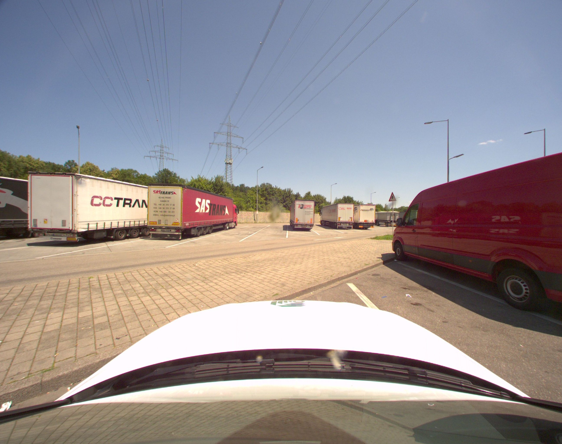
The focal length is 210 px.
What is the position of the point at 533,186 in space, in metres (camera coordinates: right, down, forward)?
(4.05, -0.54, 3.42)

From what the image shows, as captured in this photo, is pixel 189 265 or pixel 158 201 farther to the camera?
pixel 158 201

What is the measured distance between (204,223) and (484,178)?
18723 mm

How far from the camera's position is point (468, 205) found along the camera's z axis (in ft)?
15.5

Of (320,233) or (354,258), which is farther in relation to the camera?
(320,233)

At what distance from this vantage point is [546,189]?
127 inches

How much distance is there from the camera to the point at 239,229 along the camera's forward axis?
2712cm

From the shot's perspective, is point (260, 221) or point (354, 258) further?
point (260, 221)

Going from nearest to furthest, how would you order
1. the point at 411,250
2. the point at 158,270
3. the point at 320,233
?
the point at 158,270 < the point at 411,250 < the point at 320,233

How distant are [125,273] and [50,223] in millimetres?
10756

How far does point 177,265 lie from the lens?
640 cm

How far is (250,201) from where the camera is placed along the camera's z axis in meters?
52.5

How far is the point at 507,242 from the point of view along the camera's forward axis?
377 cm

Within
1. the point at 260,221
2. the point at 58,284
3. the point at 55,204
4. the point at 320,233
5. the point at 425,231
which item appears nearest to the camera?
the point at 58,284

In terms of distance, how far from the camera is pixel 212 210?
21.0m

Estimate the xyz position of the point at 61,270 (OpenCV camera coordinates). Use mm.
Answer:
(-6869, 1516, 6453)

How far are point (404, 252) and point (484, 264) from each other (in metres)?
3.39

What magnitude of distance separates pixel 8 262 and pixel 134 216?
26.1 ft

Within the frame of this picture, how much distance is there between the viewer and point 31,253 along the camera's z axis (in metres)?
9.76

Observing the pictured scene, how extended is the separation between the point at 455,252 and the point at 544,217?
6.43 ft

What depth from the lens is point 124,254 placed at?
9.84m

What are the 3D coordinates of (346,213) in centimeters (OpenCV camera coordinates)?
(929, -114, 3189)

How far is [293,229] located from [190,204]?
52.8 feet
